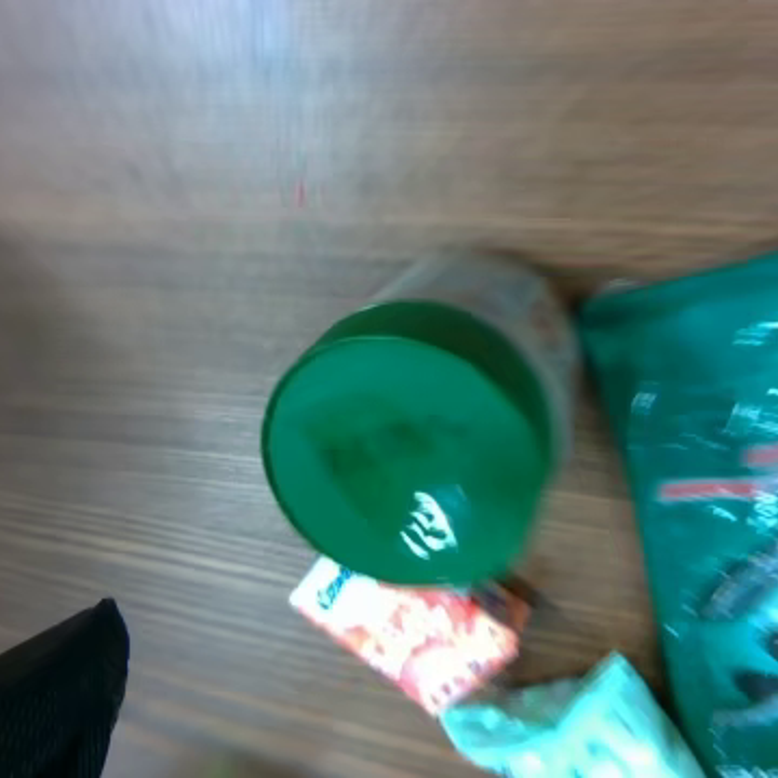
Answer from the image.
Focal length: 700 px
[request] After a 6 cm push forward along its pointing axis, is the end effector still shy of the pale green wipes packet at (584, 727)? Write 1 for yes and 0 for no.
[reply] 1
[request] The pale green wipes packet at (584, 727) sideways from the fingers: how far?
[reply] right: 4 cm
